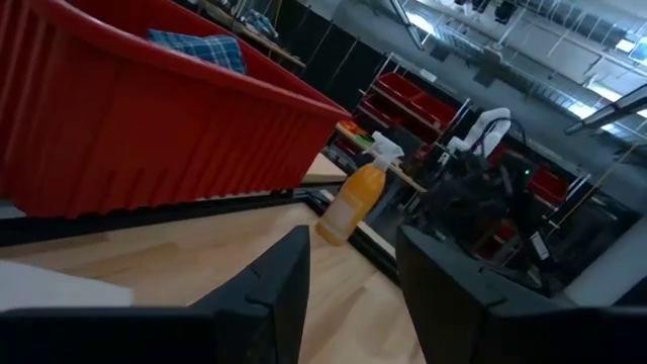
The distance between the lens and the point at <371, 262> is 76.2 cm.
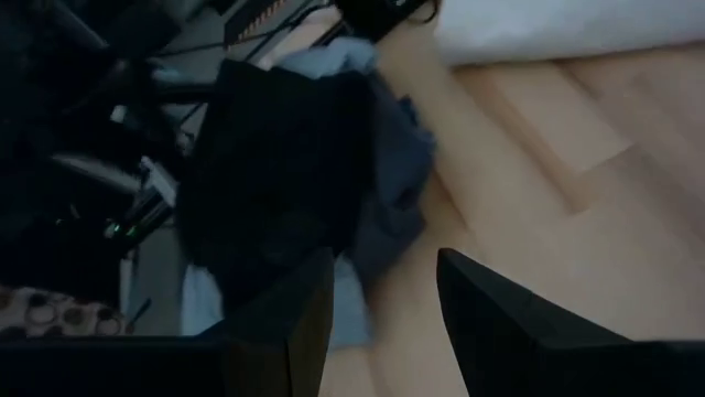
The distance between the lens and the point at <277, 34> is 63.2 cm.
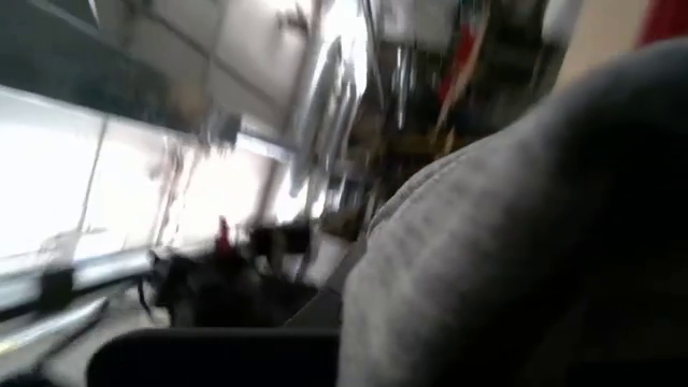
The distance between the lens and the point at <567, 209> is 6.2 cm.
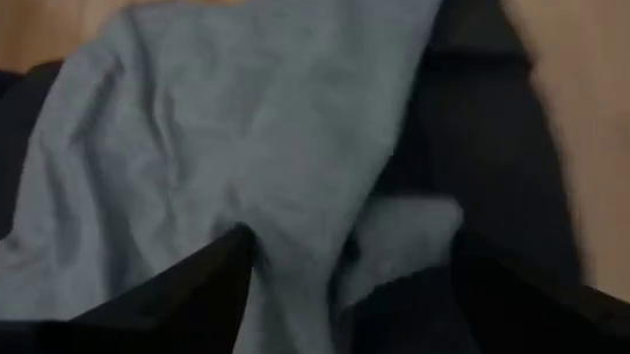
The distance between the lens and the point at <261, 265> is 11.0 cm.
